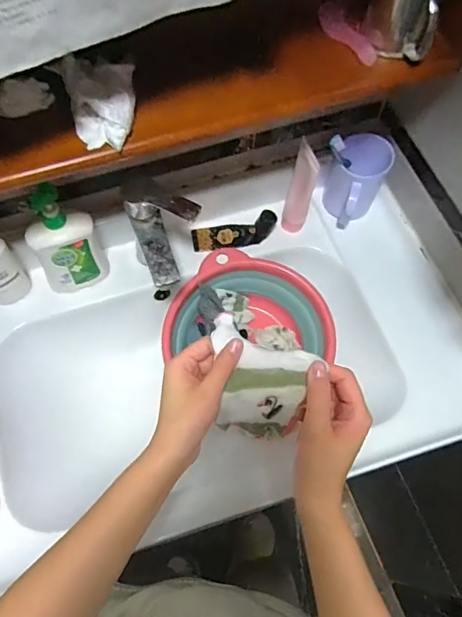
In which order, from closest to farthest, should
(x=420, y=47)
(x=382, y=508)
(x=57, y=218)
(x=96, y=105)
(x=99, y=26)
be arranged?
1. (x=99, y=26)
2. (x=96, y=105)
3. (x=420, y=47)
4. (x=57, y=218)
5. (x=382, y=508)

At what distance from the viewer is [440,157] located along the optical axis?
691mm

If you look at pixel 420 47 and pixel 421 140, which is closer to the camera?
pixel 420 47

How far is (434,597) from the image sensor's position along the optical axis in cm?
123.2

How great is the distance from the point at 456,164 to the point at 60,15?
531mm

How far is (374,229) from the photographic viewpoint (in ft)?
2.600

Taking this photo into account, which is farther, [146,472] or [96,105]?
[96,105]

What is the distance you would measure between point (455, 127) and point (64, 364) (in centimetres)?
67.5

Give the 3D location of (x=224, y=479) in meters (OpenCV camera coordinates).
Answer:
(-0.009, 0.234, 0.576)

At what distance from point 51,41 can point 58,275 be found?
37.4 centimetres

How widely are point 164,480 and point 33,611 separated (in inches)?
5.38

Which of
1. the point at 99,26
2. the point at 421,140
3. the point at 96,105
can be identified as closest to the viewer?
the point at 99,26

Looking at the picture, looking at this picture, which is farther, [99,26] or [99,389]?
[99,389]

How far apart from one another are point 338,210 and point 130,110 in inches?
16.60

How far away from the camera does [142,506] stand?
1.104 ft

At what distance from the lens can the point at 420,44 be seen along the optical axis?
1.789ft

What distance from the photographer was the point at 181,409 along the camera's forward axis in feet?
1.178

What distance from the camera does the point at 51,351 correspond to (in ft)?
2.387

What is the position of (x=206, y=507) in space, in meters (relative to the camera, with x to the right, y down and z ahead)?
(-0.033, 0.267, 0.558)

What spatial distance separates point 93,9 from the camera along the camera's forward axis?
366mm

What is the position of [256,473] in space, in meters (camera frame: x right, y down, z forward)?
(0.034, 0.225, 0.576)

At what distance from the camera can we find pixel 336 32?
0.585 metres

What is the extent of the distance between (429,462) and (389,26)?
916 mm
